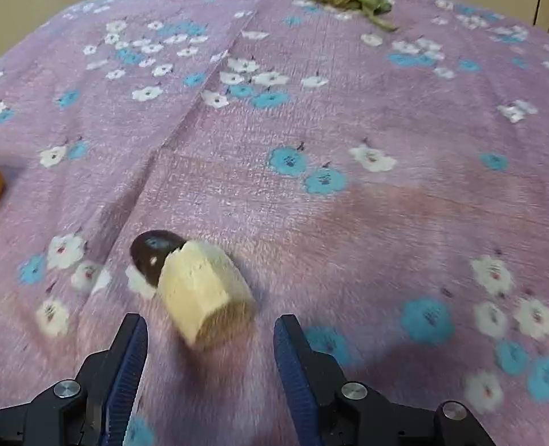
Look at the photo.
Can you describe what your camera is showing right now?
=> I'm looking down at a purple cloth patterned with small white and blue flowers. A pale yellowish chunk sits on it next to a dark, shiny, rounded object, with my two black gripper fingers at the bottom of the view. Something greenish is partly visible at the top edge, and a bit of something brownish shows at the left edge.
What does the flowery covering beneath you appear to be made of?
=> Fabric, by the look of it.
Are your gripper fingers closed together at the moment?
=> No, they're apart.
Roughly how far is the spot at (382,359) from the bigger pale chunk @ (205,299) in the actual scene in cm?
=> 7.6 centimetres
